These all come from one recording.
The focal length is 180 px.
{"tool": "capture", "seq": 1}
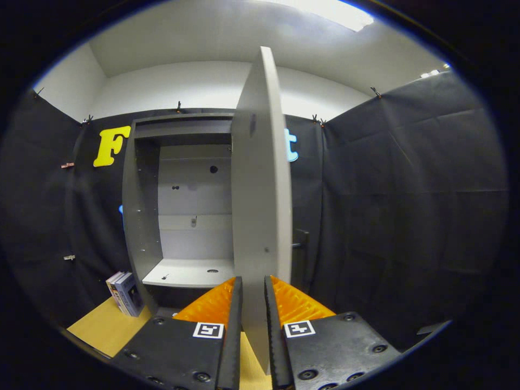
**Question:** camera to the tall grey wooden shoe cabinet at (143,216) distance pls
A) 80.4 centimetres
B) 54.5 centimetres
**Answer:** B

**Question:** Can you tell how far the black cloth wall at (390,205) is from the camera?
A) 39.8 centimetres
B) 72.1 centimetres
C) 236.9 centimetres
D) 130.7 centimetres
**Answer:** B

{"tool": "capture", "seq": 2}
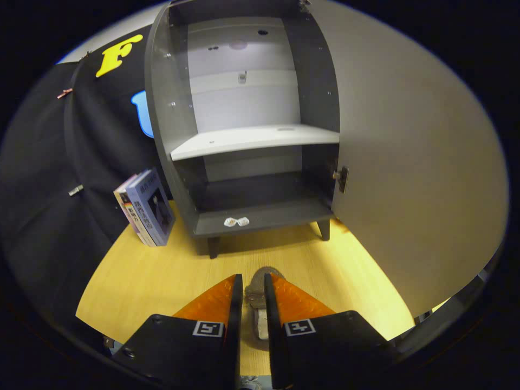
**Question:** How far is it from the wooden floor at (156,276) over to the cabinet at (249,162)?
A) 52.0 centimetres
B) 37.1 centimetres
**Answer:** A

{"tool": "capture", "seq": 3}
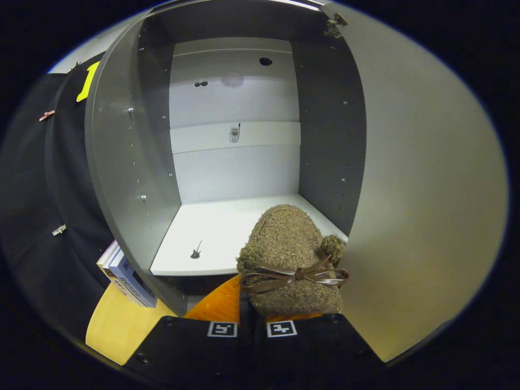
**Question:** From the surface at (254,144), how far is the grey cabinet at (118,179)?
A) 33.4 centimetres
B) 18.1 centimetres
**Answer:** A

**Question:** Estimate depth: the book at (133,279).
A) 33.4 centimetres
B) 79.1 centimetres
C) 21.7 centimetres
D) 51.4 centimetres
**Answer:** A

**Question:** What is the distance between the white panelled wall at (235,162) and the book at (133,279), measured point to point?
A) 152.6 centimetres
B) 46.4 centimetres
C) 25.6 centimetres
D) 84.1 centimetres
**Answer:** B

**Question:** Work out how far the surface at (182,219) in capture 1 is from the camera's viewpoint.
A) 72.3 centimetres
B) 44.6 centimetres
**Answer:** A

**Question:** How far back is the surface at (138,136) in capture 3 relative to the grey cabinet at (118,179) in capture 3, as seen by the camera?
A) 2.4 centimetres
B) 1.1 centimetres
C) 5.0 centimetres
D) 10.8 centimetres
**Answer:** C

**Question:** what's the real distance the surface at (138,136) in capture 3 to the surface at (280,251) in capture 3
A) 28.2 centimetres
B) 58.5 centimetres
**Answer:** A

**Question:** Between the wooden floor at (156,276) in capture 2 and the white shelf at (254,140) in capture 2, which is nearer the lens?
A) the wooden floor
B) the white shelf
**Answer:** B

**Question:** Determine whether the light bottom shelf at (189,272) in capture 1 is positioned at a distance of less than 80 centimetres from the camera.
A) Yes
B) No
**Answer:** A

